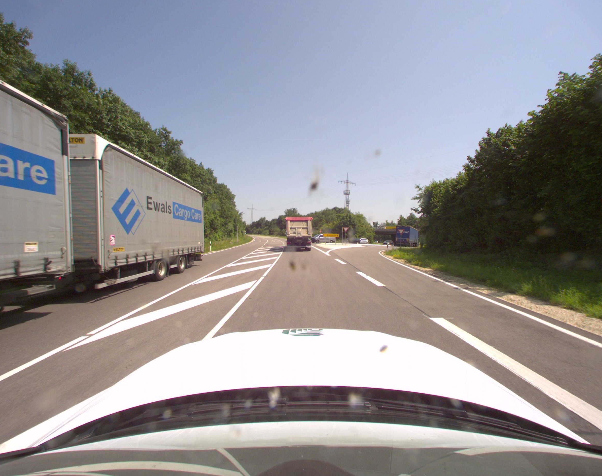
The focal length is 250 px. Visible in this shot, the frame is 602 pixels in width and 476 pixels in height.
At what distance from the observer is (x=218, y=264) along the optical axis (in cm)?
1395

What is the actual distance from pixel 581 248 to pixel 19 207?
1685 centimetres

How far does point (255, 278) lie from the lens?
8948mm

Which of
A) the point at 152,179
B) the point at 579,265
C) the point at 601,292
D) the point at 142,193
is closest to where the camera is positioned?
the point at 601,292

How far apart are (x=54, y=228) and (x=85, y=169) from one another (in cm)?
151

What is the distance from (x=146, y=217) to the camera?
7.92 metres

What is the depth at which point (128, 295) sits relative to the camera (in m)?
6.51

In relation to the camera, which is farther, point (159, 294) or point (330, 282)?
point (330, 282)

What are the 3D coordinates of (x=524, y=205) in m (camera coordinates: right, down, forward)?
(10.89, -1.55, 12.28)

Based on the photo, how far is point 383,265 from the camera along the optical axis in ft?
41.7

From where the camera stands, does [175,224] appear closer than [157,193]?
No

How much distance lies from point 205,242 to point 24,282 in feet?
29.9

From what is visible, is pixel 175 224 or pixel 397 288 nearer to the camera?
pixel 397 288

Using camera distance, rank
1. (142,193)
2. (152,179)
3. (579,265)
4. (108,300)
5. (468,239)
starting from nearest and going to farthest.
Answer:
(108,300), (142,193), (152,179), (579,265), (468,239)

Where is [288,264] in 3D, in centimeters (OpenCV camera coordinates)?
(-70, 142, 1344)

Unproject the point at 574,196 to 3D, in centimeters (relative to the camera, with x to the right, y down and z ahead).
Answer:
(981, -148, 904)

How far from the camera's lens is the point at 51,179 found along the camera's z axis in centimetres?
466

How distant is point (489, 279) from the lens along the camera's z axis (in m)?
8.09

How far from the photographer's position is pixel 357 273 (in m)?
10.1

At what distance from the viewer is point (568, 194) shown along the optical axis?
957 cm

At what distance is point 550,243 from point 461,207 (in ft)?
23.4

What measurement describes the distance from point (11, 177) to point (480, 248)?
67.4 ft

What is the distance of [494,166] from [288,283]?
523 inches
